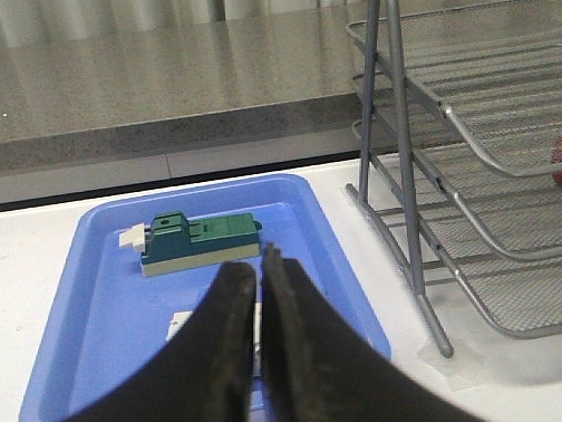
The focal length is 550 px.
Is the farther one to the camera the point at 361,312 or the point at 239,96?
the point at 239,96

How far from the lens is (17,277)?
579 mm

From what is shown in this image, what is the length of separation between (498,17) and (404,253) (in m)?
0.327

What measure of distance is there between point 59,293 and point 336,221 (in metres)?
0.295

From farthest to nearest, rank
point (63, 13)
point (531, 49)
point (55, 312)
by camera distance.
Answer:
point (63, 13) → point (531, 49) → point (55, 312)

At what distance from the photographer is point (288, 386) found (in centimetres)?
8.0

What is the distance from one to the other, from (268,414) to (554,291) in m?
0.433

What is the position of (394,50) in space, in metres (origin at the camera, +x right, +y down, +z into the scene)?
(0.088, -0.124, 0.420)

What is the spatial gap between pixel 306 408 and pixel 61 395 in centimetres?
39.8

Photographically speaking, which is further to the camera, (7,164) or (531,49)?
(7,164)

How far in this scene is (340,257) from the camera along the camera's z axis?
0.504m

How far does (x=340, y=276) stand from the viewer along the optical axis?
0.480 meters

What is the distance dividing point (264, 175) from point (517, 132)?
298 millimetres

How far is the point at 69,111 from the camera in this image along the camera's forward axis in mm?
741

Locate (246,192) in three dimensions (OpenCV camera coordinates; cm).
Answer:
(-4.0, -2.2, 64.8)

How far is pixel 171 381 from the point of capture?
7.4cm

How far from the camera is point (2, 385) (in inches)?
17.71

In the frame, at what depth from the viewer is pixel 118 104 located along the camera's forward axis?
750 mm

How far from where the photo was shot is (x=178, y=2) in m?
1.164

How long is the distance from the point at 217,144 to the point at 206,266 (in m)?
0.213

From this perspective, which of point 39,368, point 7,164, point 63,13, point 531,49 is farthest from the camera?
point 63,13

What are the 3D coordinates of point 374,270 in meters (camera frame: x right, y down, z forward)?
(0.089, 0.057, 0.537)

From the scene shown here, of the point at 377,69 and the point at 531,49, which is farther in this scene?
the point at 531,49
